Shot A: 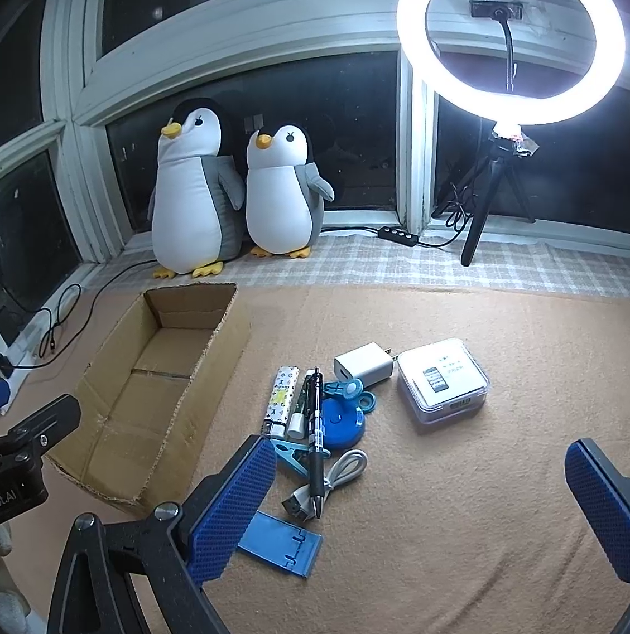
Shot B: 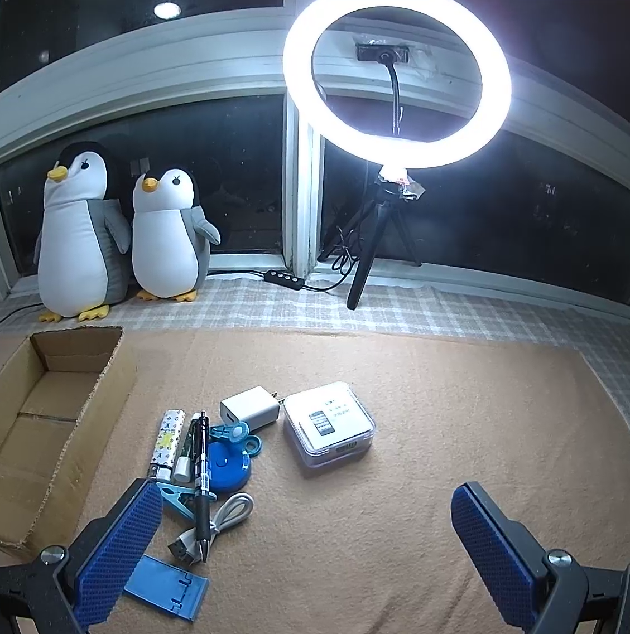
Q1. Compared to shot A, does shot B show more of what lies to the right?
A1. yes

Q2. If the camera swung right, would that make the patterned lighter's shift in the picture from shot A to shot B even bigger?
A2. yes

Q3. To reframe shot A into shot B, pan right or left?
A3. right

